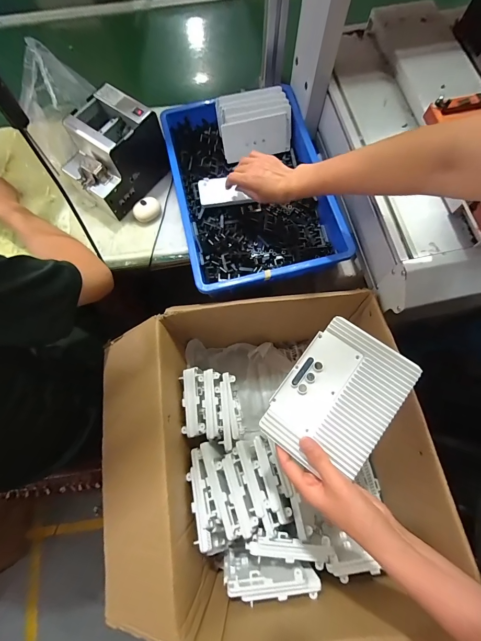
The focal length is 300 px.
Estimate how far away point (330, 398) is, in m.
0.37
